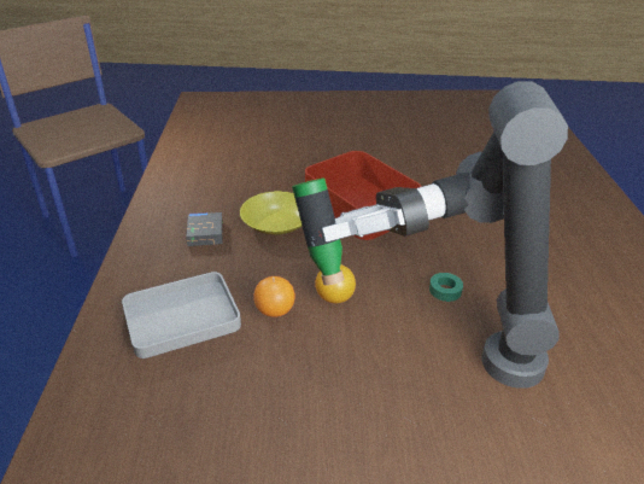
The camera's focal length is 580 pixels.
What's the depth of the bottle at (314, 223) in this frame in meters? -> 0.77
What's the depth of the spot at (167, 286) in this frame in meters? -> 1.04
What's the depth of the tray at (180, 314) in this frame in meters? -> 1.00
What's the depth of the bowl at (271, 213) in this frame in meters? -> 1.26
